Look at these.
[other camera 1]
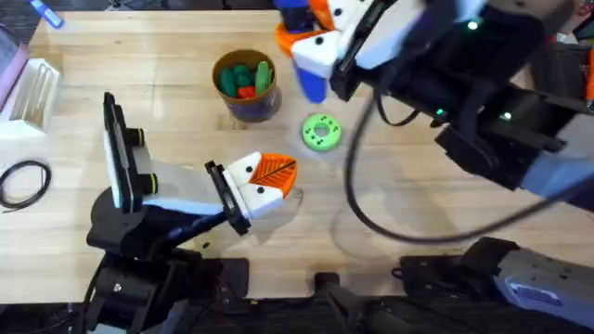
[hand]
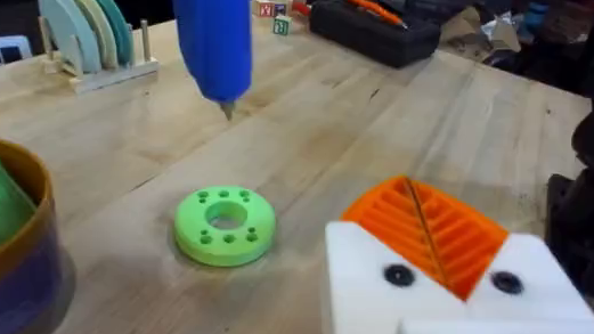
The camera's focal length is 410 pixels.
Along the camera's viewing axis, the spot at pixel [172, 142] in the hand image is 48.4 cm out.
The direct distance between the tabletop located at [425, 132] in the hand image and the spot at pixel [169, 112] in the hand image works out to 35.7 cm.
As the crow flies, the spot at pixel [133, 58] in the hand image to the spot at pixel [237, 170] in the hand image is 25.9 cm.
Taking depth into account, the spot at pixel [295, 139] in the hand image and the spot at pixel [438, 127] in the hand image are 23.6 cm apart.
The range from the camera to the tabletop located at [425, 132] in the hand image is 60.1 cm.
